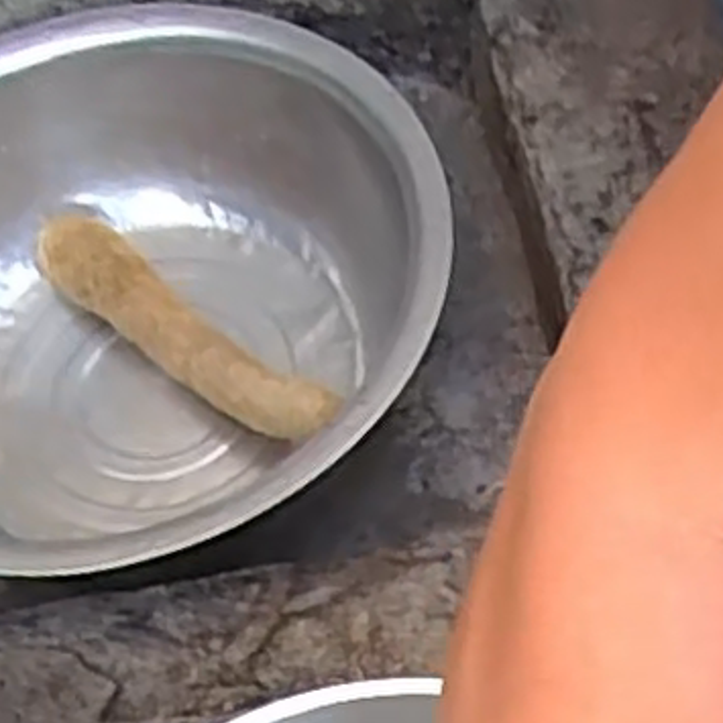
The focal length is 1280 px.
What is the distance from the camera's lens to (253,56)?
88.3 cm

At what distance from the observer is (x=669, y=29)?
93.3 cm

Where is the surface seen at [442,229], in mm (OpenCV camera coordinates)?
(48, -77, 751)

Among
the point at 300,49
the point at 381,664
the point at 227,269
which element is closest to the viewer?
the point at 381,664

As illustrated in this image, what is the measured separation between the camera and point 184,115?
3.063ft

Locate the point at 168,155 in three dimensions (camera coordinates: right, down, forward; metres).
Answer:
(-0.141, -0.150, 0.955)

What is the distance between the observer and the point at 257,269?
3.096ft

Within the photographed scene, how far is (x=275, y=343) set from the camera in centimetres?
90.7

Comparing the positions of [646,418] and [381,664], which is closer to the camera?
[646,418]

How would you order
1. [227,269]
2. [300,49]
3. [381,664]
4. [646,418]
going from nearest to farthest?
[646,418]
[381,664]
[300,49]
[227,269]

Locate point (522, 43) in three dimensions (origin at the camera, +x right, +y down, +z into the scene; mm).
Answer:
(114, -224, 917)

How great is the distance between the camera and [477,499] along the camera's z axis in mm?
844

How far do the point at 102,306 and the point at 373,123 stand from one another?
0.756 ft

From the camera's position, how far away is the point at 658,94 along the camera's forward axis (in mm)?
890

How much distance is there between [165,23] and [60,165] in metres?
0.134

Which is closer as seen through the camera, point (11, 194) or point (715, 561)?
point (715, 561)

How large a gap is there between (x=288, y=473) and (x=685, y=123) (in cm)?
41.2

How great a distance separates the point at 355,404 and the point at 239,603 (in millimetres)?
130

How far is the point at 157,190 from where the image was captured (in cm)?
96.3

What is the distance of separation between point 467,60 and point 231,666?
0.542m

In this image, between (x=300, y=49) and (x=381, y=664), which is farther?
(x=300, y=49)

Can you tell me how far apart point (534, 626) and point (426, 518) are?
22.63 inches

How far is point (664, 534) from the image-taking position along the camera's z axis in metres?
0.245
